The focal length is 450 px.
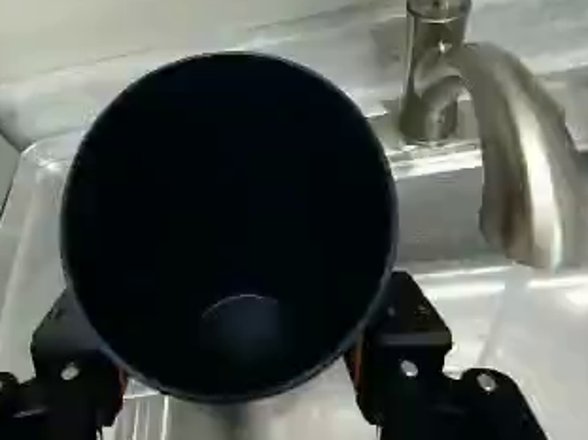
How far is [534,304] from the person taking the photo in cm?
59.5

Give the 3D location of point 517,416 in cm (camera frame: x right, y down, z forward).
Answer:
(5.3, 4.7, 12.3)

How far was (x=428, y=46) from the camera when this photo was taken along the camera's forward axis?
0.374m

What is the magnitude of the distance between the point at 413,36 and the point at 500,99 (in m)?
0.159

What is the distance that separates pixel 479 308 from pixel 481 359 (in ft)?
0.194

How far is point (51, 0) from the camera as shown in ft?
1.387

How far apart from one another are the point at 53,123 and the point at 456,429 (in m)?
0.559

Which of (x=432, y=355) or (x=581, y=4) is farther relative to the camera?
(x=581, y=4)

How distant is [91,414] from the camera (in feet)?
0.370

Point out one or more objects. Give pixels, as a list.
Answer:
- cup (229, 193)

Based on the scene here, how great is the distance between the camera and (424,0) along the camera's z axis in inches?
13.56

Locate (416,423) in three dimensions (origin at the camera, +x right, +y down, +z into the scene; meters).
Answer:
(0.029, 0.048, 0.119)

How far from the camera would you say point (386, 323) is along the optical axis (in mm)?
138

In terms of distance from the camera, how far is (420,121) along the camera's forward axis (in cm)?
44.7

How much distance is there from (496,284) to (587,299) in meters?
0.098

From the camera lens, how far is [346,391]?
574 mm

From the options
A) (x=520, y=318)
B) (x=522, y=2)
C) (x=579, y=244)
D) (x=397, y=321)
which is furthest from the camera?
(x=520, y=318)
